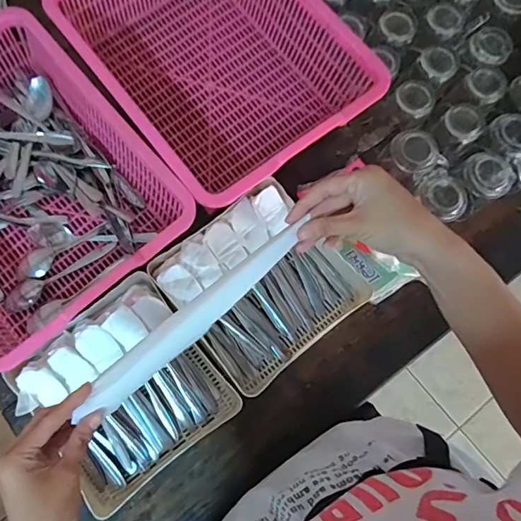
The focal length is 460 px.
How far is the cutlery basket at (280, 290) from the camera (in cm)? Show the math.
Opposite edges: (206, 225), (311, 346)
Real size ≈ 21.2 cm
Size in pixels = sqrt((311 - 206)^2 + (346 - 225)^2) = 160 px
Distance from the camera = focal length * real size / size in pixels = 460 * 21.2 / 160 = 61.0 cm
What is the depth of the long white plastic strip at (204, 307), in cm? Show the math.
Opposite edges: (71, 419), (309, 218)
Real size ≈ 26.7 cm
Size in pixels = sqrt((309 - 71)^2 + (419 - 218)^2) = 312 px
Distance from the camera = focal length * real size / size in pixels = 460 * 26.7 / 312 = 39.4 cm
